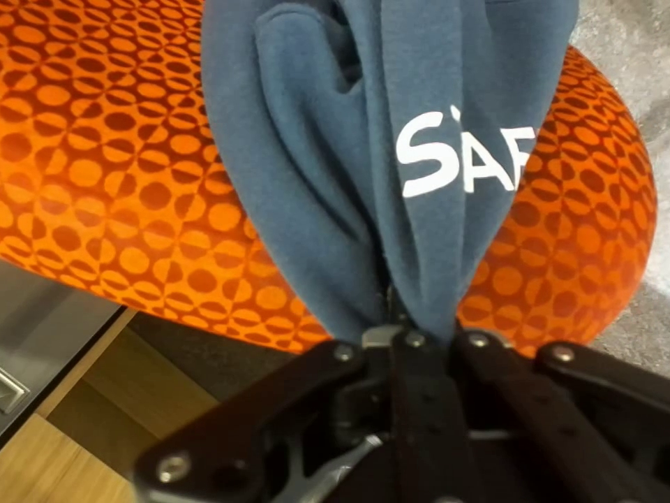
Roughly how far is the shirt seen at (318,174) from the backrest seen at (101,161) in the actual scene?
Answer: 84 millimetres
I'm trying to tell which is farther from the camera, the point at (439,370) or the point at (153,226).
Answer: The point at (153,226)
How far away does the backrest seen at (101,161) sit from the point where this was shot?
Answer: 179 millimetres
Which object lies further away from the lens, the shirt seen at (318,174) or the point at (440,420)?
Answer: The shirt seen at (318,174)
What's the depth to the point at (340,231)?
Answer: 145 millimetres
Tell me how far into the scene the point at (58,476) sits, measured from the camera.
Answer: 616 millimetres
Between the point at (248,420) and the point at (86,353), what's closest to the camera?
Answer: The point at (248,420)
